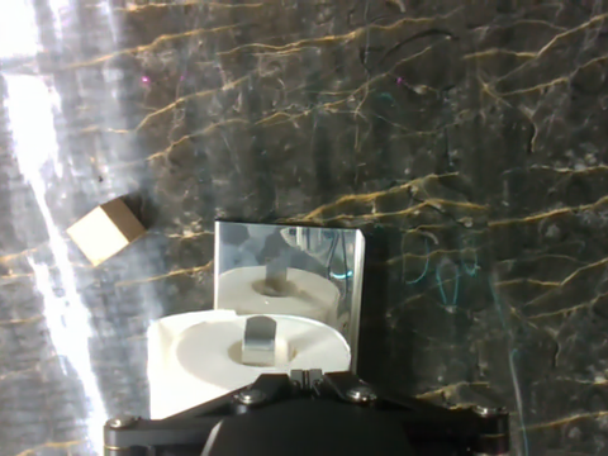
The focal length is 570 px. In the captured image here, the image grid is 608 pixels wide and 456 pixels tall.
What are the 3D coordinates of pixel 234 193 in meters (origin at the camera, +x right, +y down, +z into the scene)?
(-0.046, -0.023, 0.383)

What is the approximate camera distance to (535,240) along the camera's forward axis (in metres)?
0.373

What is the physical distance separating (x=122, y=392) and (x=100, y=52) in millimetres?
240

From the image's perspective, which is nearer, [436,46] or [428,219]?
[436,46]

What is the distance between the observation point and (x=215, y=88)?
368 millimetres

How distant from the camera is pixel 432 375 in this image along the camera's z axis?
15.82 inches

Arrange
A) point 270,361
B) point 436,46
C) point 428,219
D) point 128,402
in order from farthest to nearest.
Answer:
point 128,402
point 428,219
point 436,46
point 270,361

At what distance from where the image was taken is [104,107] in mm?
377

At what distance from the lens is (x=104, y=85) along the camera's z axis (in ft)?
1.228

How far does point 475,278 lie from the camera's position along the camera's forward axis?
382mm

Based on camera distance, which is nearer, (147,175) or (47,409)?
(147,175)

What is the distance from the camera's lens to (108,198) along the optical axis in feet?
1.286

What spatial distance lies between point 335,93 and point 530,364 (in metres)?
0.228

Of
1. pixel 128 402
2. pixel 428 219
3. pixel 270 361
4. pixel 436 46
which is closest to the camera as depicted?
pixel 270 361

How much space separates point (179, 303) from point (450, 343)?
0.191 meters

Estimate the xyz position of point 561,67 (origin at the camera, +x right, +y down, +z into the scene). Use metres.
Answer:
(0.157, -0.098, 0.347)

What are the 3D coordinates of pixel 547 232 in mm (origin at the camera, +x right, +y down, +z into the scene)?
(159, 3, 371)

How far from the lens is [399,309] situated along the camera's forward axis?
1.288 ft

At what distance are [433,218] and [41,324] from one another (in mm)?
288

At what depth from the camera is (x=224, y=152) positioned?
1.238ft

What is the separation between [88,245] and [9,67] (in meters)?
0.127

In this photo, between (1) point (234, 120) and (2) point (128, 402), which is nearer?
(1) point (234, 120)

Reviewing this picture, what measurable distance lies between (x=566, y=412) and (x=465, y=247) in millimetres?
141
